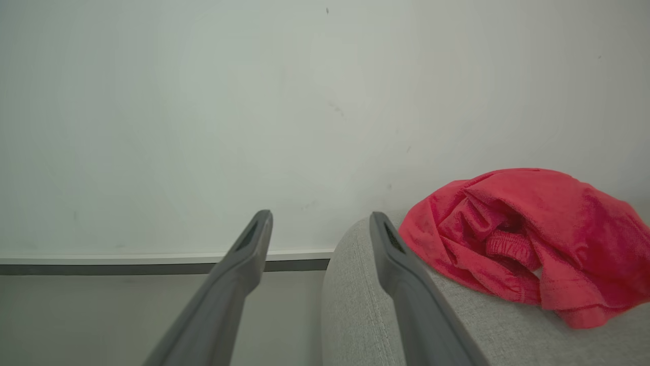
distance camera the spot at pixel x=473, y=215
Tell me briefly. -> The camera is separated from the spot at pixel x=473, y=215 by 21.1 cm.
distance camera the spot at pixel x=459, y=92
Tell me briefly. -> The camera is separated from the spot at pixel x=459, y=92 by 47.6 cm.
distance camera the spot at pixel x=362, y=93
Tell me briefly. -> The camera is separated from the spot at pixel x=362, y=93 by 47.1 cm.
